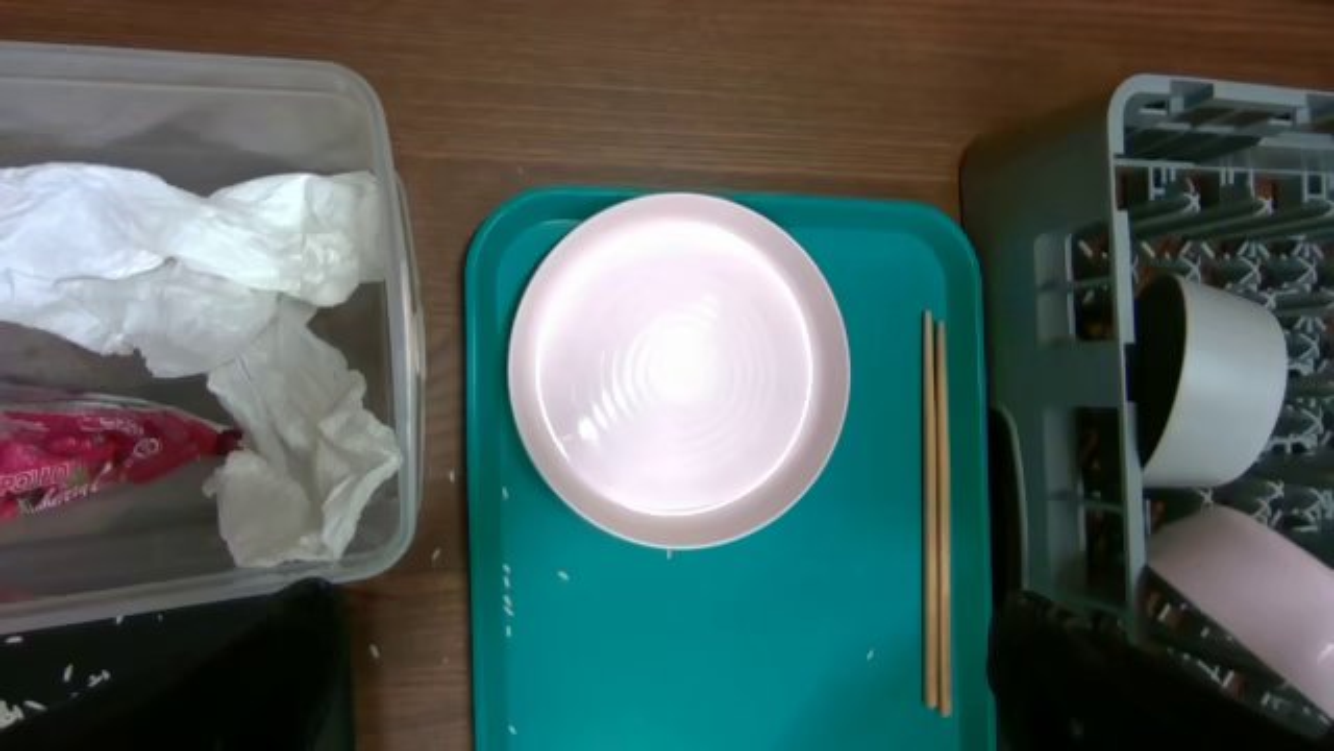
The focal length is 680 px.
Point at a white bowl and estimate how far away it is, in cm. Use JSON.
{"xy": [678, 341], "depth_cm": 37.6}
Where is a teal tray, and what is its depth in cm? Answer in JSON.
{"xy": [738, 645], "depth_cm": 38.3}
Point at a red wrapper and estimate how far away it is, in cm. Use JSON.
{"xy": [86, 441], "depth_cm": 24.1}
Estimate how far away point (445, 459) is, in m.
0.35
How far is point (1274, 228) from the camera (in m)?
0.45
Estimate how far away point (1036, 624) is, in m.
0.09
